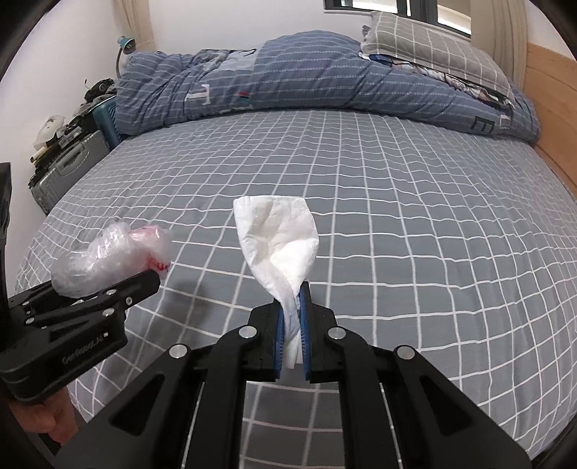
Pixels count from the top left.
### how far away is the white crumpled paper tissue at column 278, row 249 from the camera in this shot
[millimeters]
112 millimeters

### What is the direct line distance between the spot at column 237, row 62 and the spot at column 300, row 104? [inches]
11.7 inches

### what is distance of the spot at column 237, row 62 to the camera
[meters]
0.618 meters

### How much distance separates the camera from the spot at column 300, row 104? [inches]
26.8 inches

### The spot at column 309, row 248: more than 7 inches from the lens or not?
No

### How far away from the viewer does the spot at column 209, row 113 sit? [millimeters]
745 millimeters

